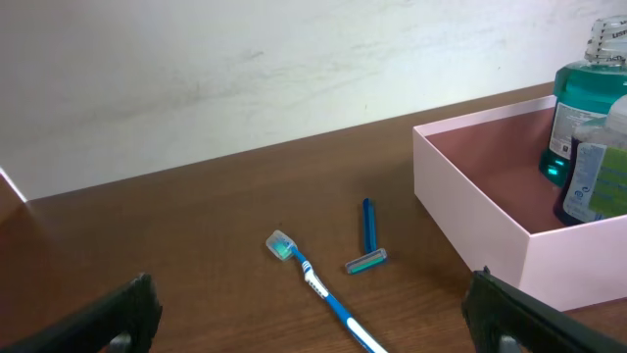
the bottle at pixel x=591, y=79 or the blue toothbrush at pixel x=281, y=245 closer to end-of-arm tool:
The blue toothbrush.
